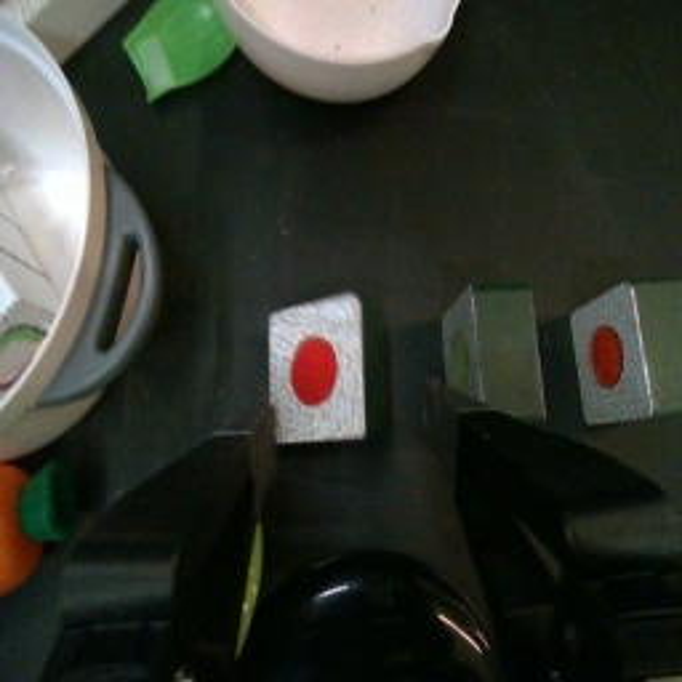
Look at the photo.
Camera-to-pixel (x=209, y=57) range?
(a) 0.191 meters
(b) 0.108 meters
(a) 0.191 meters

